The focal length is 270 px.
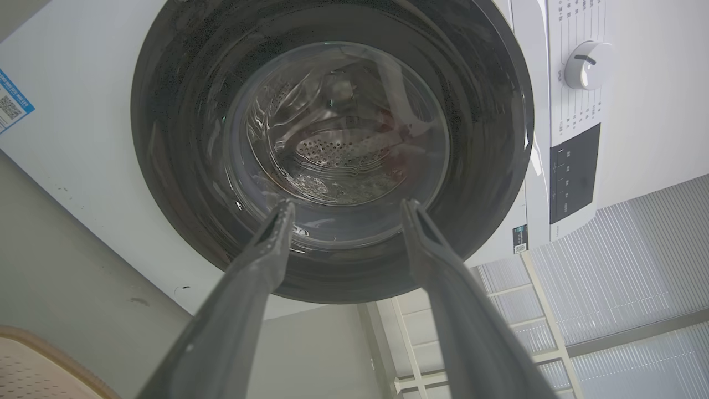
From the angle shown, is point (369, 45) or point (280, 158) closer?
point (369, 45)

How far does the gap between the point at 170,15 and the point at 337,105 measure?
22.1cm

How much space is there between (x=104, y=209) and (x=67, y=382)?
264 millimetres

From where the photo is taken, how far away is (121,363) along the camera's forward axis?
0.464 meters

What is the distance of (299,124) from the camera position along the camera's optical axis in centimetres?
42.6

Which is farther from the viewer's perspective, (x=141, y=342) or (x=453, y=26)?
(x=141, y=342)

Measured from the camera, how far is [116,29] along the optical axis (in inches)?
12.00

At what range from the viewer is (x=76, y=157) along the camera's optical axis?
39.3cm

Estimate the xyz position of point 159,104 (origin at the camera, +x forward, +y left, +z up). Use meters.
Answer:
(0.322, 0.238, 0.107)

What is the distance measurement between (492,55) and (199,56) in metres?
0.325

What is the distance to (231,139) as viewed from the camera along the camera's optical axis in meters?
0.389

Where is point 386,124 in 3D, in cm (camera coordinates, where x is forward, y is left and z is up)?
(41.6, -4.8, 10.4)

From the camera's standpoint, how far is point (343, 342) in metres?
1.253

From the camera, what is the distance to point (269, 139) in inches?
16.96

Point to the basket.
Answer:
(27, 366)

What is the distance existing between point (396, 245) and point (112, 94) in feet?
1.501

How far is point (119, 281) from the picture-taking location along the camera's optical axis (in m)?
0.514
